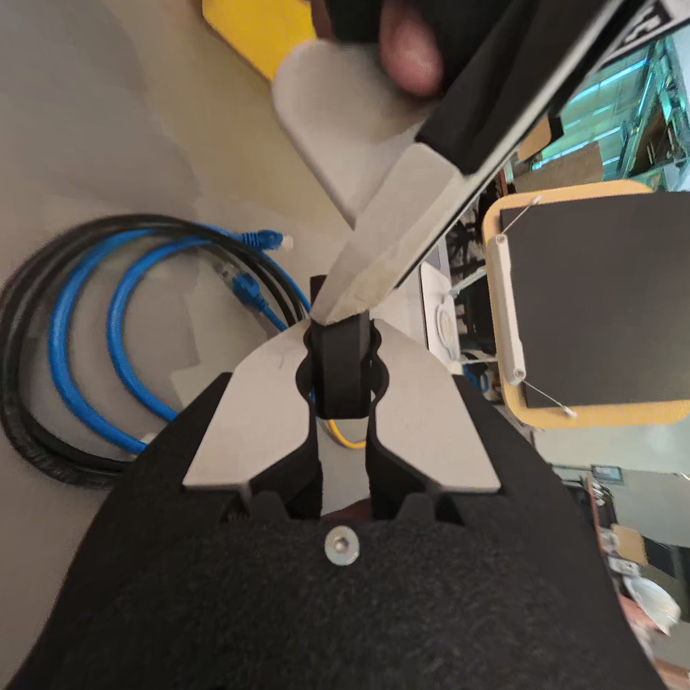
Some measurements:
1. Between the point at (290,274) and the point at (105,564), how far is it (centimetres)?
~23.3cm
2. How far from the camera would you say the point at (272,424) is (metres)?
Its depth is about 0.076m.
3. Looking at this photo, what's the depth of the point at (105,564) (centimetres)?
Close to 5.0cm.
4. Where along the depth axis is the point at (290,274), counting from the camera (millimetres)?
Somewhere near 260mm.
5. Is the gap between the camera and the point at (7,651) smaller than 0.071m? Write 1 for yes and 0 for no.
0
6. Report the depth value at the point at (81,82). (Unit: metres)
About 0.155m from the camera.
